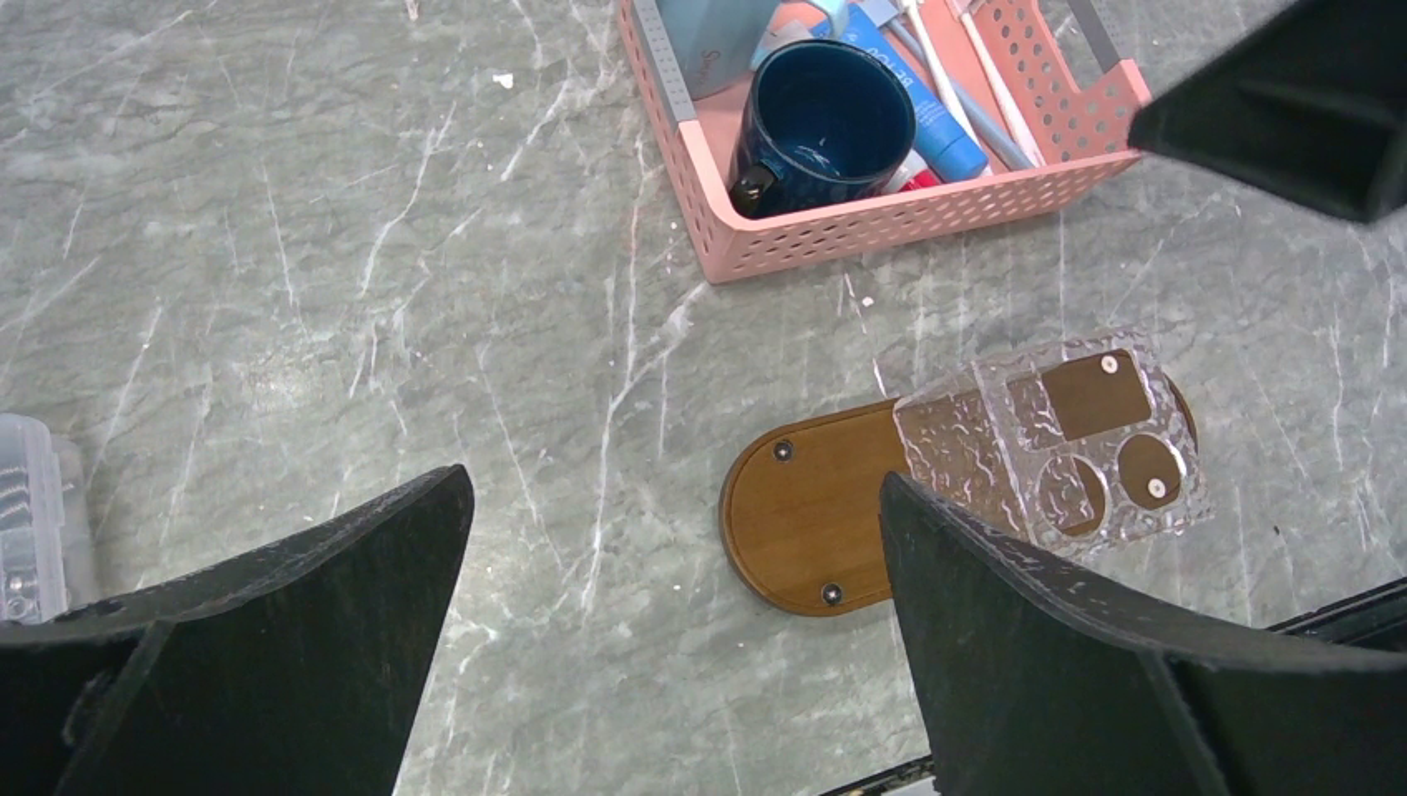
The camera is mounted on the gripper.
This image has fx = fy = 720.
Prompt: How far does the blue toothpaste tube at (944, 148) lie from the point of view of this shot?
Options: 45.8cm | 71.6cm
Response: 45.8cm

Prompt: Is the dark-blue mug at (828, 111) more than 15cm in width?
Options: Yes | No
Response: No

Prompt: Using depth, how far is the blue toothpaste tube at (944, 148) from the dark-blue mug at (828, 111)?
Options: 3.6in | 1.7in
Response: 3.6in

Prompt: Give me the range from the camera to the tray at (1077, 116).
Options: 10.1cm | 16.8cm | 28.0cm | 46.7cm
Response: 46.7cm

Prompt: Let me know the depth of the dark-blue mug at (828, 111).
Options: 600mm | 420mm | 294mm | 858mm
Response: 420mm

